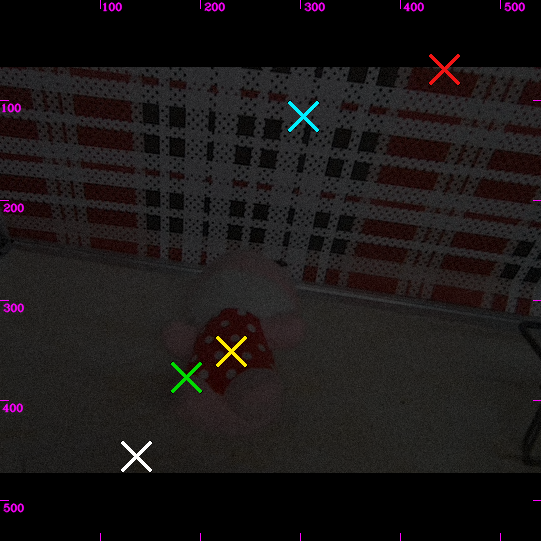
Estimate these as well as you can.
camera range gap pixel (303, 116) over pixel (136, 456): 14.7 cm.
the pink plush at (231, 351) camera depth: 33.5 cm.
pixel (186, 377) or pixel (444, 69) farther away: Pixel (444, 69).
